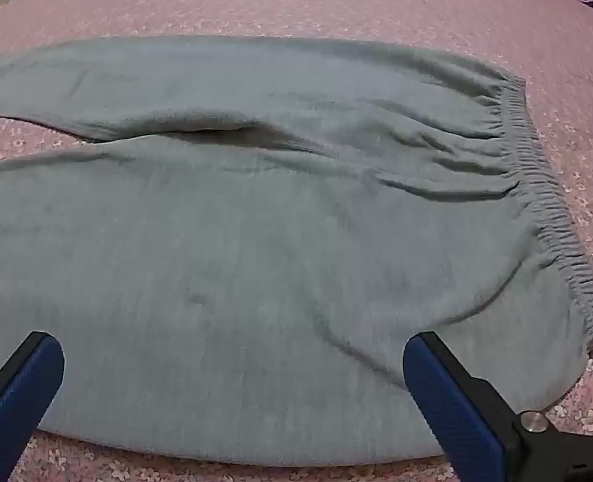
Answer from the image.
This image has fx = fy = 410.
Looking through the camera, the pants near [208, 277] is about 231 mm away.
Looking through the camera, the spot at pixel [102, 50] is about 410 mm away.
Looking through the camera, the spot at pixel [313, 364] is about 203 mm away.
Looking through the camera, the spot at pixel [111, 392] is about 188 mm away.
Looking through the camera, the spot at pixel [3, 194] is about 262 mm away.
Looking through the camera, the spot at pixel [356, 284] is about 231 mm away.
